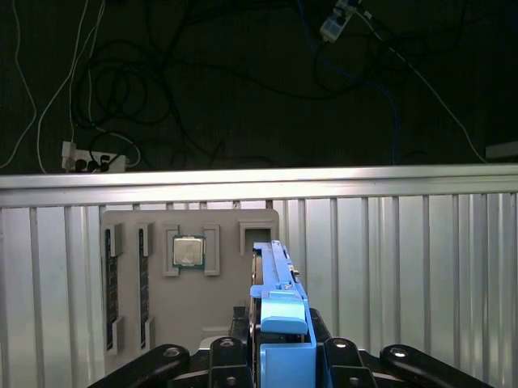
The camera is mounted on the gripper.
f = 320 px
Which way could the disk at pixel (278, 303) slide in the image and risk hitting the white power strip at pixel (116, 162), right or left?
left

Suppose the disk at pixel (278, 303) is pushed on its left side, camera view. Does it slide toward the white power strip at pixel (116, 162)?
no

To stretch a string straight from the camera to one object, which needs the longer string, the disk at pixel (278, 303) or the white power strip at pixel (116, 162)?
the white power strip

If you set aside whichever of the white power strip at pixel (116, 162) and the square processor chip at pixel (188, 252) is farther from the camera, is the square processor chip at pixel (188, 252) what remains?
yes

